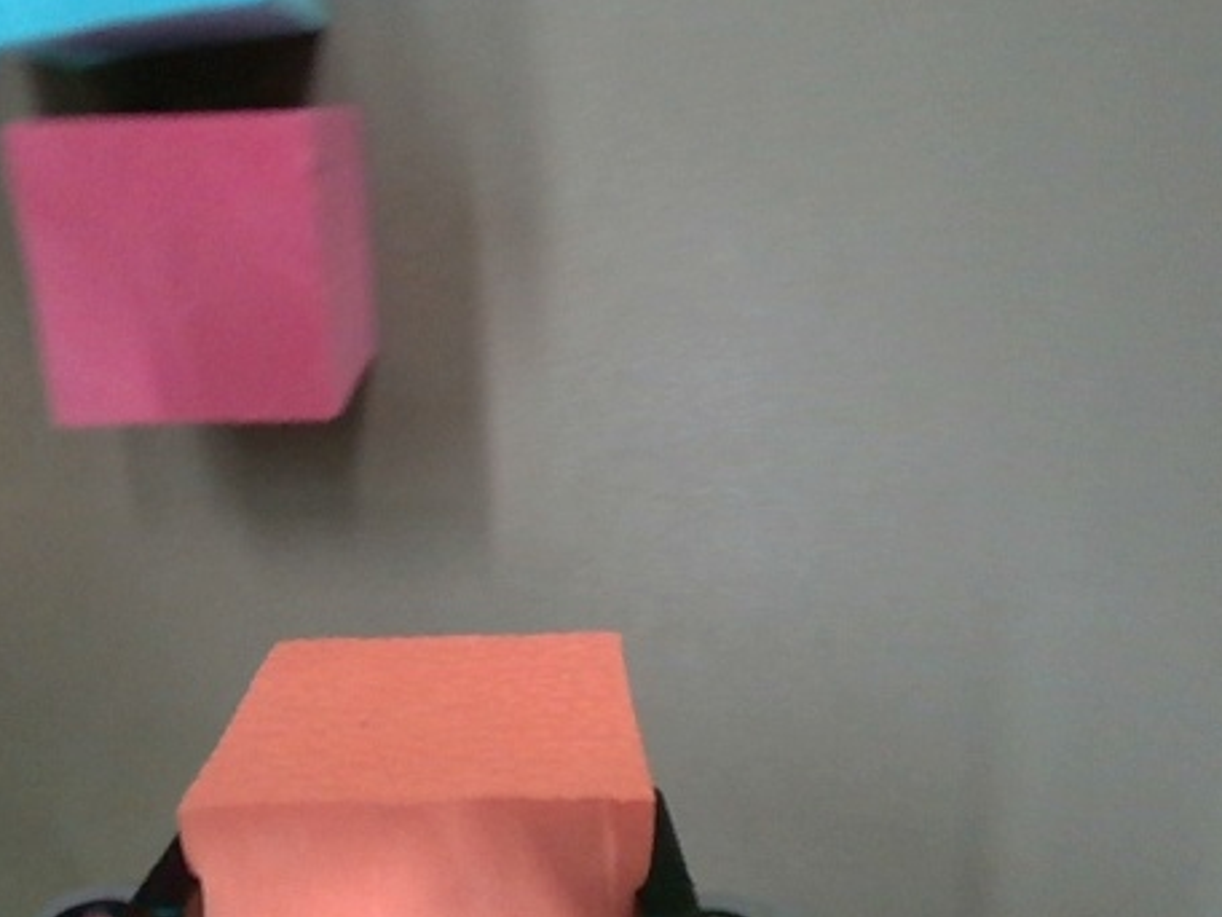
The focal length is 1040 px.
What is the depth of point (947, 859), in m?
0.316
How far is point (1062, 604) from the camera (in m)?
0.287
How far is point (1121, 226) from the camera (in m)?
0.253
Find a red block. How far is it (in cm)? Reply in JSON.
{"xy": [199, 258], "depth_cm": 20.2}
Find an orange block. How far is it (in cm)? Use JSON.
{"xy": [419, 816], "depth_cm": 12.6}
